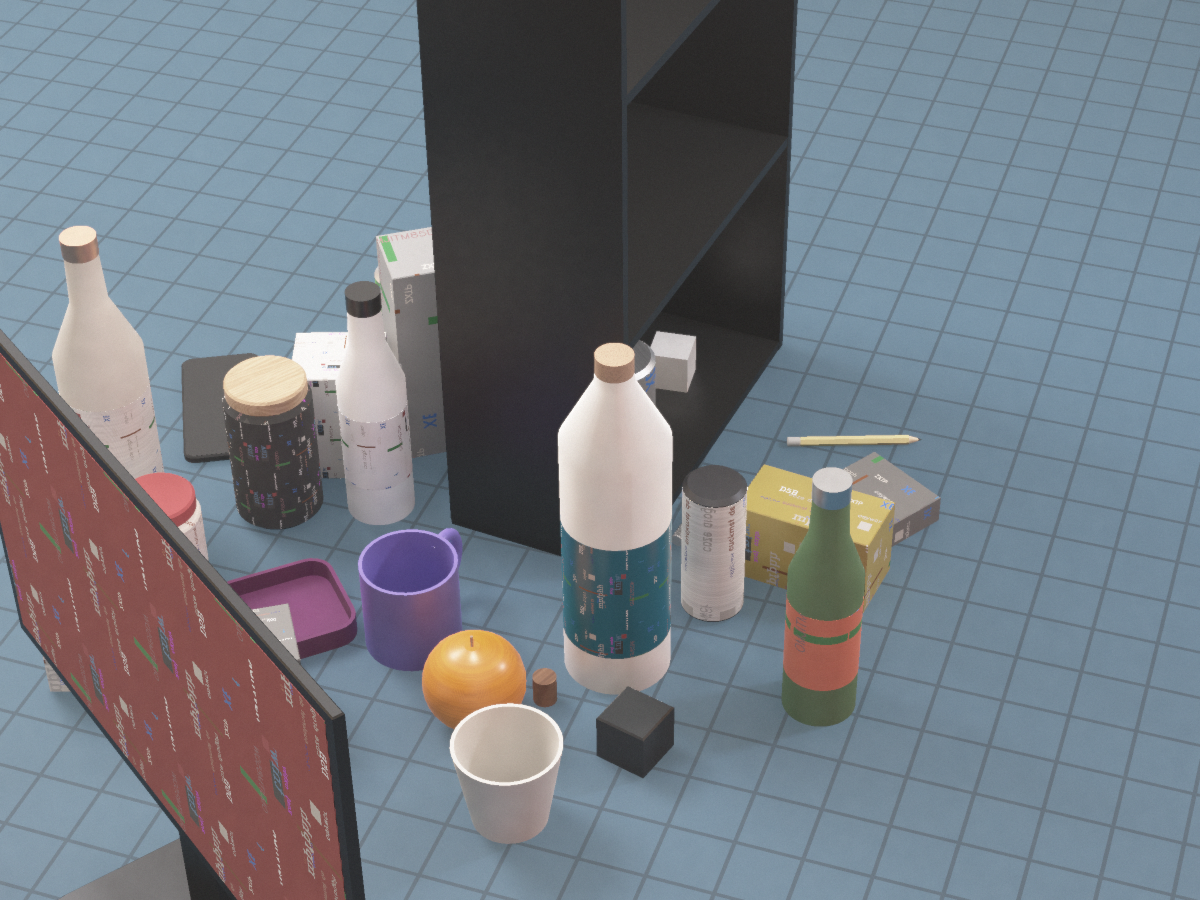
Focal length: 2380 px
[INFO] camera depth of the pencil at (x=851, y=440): 2.19 m
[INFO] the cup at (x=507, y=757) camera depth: 1.85 m
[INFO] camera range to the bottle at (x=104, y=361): 1.97 m
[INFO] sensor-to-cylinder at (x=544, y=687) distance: 1.92 m
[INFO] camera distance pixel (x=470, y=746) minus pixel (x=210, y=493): -0.33 m
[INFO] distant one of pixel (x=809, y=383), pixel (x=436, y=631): pixel (x=809, y=383)
